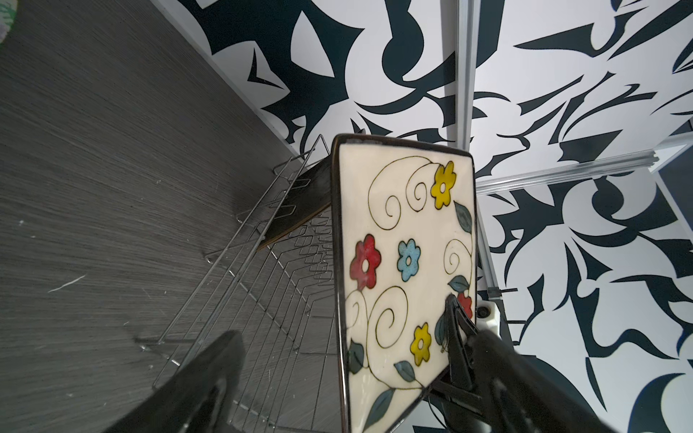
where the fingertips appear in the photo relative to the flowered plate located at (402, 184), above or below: below
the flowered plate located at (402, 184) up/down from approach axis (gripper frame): 0.013 metres up
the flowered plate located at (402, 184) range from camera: 0.204 metres
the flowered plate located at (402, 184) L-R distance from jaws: 0.043 metres right
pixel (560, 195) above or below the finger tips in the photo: above
